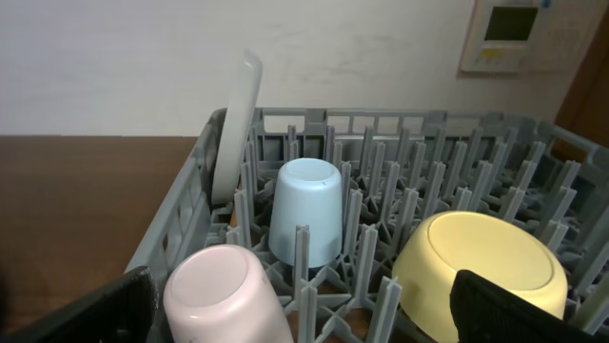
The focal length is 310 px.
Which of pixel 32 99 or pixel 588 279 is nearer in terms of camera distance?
pixel 588 279

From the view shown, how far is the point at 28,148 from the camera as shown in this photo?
558mm

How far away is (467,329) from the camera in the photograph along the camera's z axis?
0.09 m

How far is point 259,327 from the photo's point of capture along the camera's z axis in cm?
17.3

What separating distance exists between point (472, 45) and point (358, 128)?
0.956ft

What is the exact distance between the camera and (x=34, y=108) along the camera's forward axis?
1.905ft

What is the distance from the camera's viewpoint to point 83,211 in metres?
0.40

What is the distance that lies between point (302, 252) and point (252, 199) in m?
0.13

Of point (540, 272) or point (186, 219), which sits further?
point (186, 219)

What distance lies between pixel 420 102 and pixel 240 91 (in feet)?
1.49

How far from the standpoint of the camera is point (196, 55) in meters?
0.56

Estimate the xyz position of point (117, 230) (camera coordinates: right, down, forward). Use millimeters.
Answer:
(-223, 72, 371)

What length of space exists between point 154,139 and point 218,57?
20.2 centimetres

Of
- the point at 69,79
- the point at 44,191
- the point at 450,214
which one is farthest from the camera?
the point at 69,79

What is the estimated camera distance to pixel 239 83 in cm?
28.5

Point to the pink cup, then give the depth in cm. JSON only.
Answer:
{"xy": [224, 294], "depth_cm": 16.9}

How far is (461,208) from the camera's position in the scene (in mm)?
309

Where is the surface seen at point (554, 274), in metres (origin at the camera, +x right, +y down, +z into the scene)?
(0.166, 0.069, 0.201)
